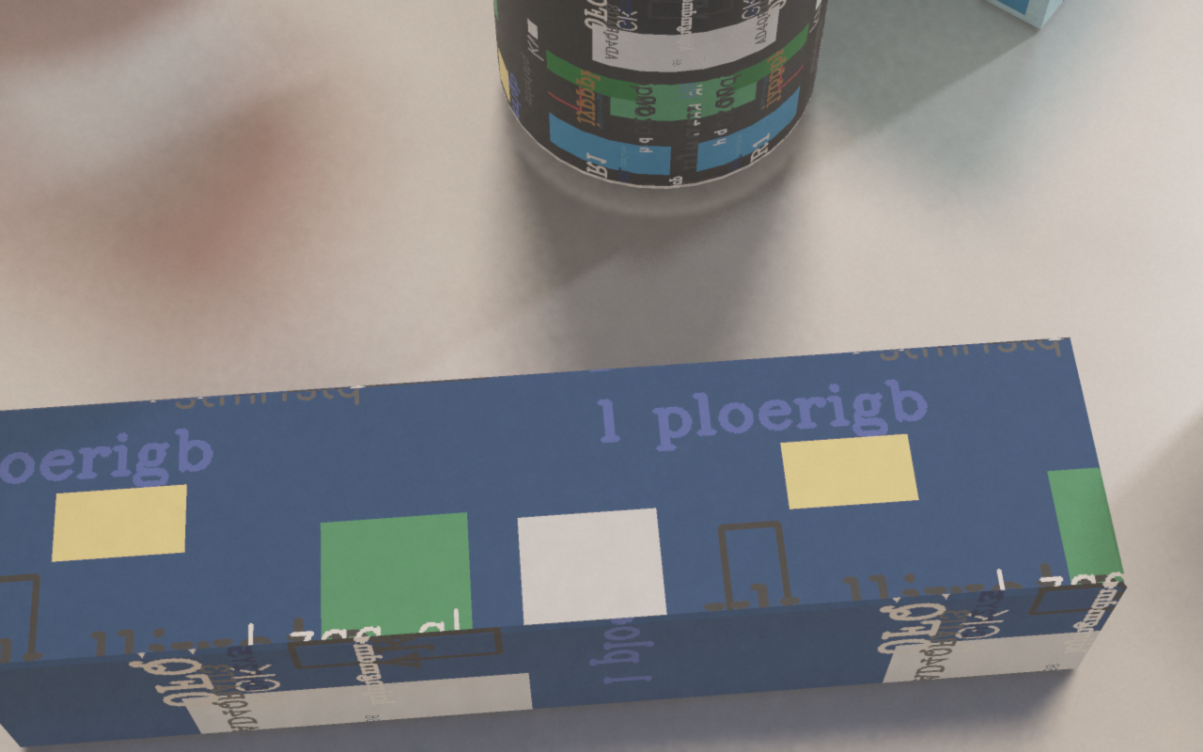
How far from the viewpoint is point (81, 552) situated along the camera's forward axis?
0.302m

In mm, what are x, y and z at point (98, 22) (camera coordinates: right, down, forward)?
(-107, -75, 403)

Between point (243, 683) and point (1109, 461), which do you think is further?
point (1109, 461)

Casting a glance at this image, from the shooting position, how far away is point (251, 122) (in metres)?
0.390

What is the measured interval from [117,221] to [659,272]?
10.9 cm

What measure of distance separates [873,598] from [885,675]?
3.4 centimetres

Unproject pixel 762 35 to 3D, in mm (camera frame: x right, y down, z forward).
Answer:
(29, -62, 343)

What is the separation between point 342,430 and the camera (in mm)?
313

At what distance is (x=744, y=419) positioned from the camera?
313 mm

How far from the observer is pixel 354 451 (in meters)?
0.311

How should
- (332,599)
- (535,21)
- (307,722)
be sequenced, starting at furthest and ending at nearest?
1. (535,21)
2. (307,722)
3. (332,599)

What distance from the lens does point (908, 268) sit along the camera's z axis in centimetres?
37.3

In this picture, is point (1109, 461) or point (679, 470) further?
point (1109, 461)

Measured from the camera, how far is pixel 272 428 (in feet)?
1.027

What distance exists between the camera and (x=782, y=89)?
0.365m

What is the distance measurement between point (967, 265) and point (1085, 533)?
0.084 m

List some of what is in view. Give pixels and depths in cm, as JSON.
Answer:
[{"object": "box", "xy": [548, 540], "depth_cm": 30.3}]

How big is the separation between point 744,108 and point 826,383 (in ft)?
0.227
